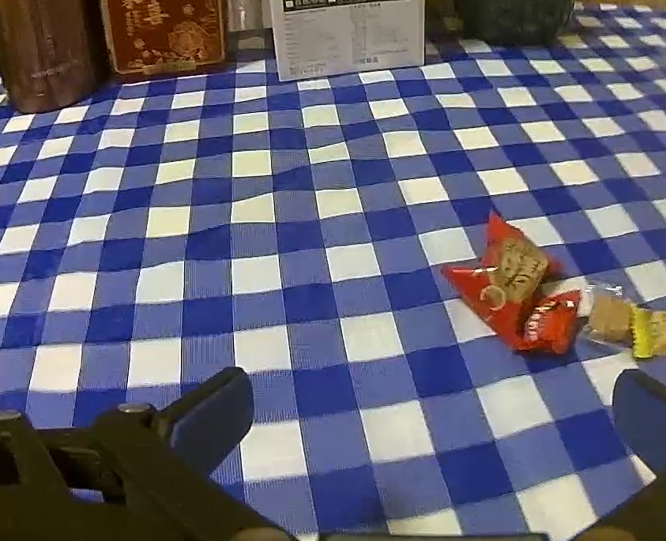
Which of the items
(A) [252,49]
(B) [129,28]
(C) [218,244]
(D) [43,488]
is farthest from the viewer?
(A) [252,49]

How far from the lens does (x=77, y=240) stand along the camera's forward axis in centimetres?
35.1

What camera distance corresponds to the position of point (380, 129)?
16.80 inches

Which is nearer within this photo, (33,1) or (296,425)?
(296,425)

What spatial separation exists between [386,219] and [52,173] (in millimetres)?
254

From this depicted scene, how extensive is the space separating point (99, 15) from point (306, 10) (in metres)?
0.195

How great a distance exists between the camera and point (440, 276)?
31.5cm

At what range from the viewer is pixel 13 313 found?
307mm

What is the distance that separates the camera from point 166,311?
1.009 feet

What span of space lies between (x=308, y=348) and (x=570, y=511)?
0.469 ft

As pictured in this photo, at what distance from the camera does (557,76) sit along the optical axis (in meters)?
0.481

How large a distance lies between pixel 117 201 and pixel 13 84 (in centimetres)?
20.7

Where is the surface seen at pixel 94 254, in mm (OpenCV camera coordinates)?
(-147, -8, 341)

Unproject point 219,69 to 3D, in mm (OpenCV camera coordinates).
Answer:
(-108, -180, 513)

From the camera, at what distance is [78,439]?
0.089m

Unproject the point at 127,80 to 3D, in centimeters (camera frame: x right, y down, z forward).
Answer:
(-19.5, -16.9, 50.4)

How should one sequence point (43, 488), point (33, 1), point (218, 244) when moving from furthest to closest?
point (33, 1) > point (218, 244) > point (43, 488)

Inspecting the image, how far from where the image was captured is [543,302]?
285 millimetres

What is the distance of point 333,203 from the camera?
1.205 feet

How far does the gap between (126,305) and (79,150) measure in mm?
181

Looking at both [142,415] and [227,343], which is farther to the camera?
[227,343]

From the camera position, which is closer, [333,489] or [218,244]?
[333,489]

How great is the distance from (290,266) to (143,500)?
25.7 cm
